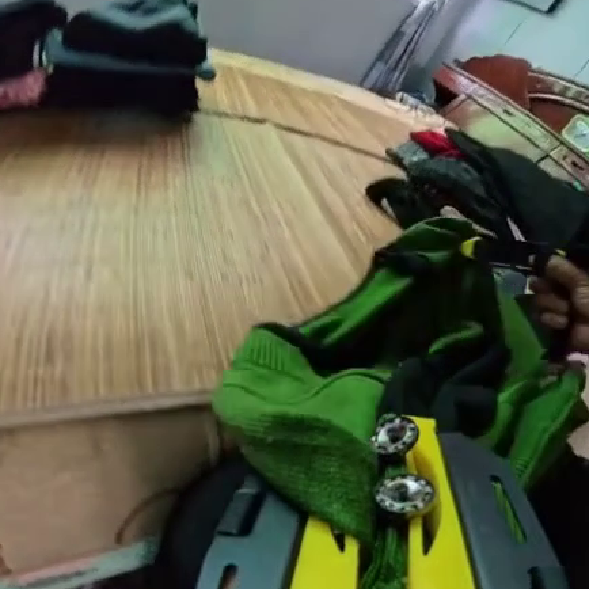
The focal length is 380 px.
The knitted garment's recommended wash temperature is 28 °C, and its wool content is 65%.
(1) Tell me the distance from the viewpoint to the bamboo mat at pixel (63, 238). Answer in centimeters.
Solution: 41.6 cm.
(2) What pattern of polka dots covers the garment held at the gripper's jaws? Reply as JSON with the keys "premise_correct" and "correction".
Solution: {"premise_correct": false, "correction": "The garment has no polka dots; it is a plain green knit with dark parts."}
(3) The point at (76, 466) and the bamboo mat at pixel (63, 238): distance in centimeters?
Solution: 26.4 cm.
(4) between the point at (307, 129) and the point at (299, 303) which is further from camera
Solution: The point at (307, 129).
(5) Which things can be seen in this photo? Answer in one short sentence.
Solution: A green knitted garment, a yellow and grey gripper, a hand, a wood-toned slatted surface and piles of dark clothes are in view.
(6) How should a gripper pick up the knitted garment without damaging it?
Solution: Pinch a thick fold gently, avoiding snags.
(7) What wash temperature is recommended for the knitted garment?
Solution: 28 °C
